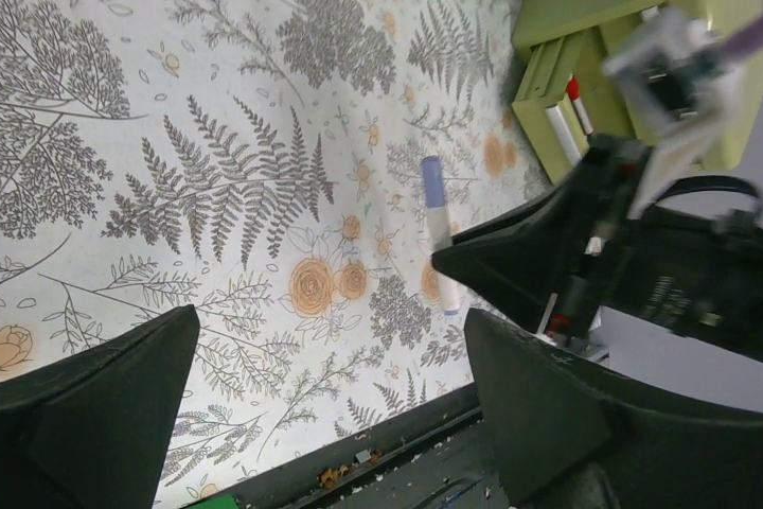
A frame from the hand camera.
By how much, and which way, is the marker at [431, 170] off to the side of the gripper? Right 6.2 centimeters
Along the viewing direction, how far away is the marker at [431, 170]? 28.3 centimeters
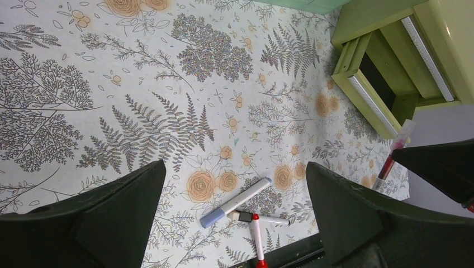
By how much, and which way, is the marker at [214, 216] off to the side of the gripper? Left 2.7 centimeters
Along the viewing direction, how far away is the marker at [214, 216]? 30.5 centimeters
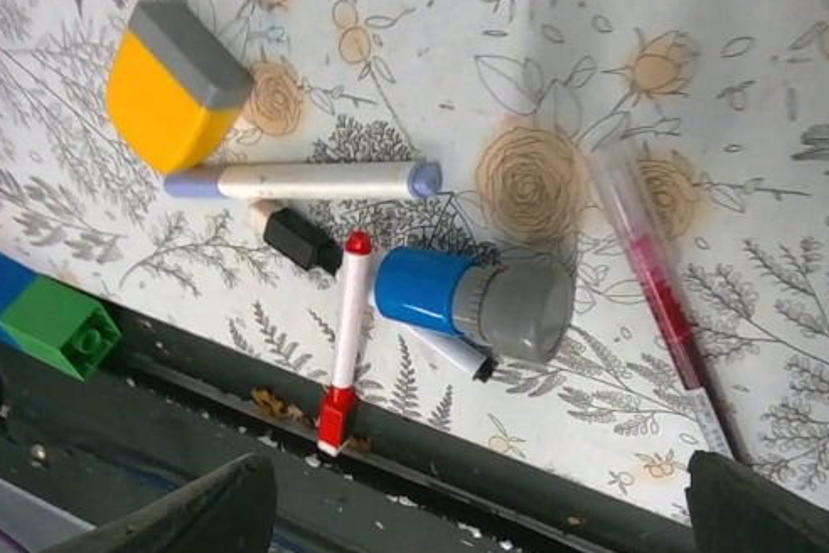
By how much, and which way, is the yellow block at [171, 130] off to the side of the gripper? Left 11.5 centimeters
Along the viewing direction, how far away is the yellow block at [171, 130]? 26.9 centimeters
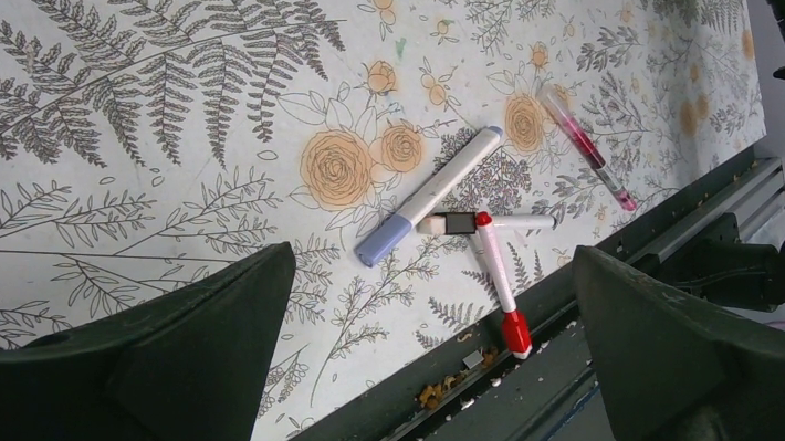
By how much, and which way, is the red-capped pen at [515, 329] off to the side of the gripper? Right 5.3 centimeters
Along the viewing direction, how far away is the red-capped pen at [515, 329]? 30.7 centimeters
